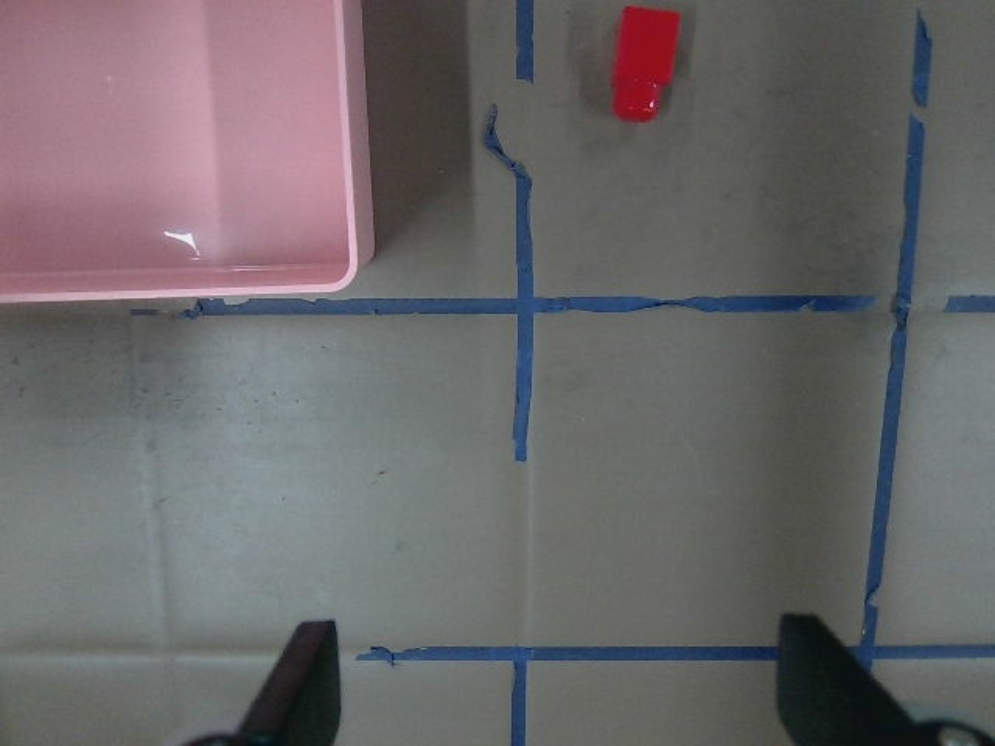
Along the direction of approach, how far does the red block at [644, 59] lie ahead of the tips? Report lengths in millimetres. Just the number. 264
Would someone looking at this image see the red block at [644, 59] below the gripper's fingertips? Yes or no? no
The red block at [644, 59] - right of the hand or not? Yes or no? yes
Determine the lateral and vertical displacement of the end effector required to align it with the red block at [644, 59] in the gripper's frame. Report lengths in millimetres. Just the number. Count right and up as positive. [67, 203]
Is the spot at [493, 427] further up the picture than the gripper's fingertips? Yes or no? yes
